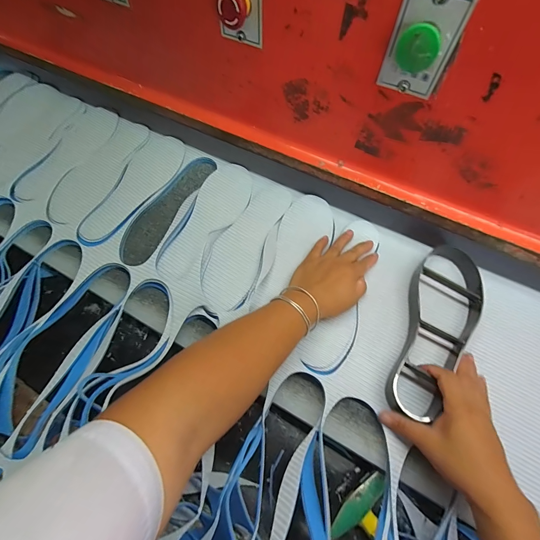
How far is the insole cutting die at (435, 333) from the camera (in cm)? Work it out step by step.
Edges: (457, 248), (413, 420)
Real size ≈ 24.2 cm
Size in the image = √((457 - 413)² + (420 - 248)²) = 178 px
Focal length ≈ 290 px
Distance from the camera = focal length × real size / size in the image = 290 × 24.2 / 178 = 39.4 cm
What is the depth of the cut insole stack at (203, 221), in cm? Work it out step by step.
Edges: (244, 168), (161, 276)
Real size ≈ 22.3 cm
Size in the image = √((244 - 161)² + (276 - 168)²) = 136 px
Distance from the camera = focal length × real size / size in the image = 290 × 22.3 / 136 = 47.6 cm
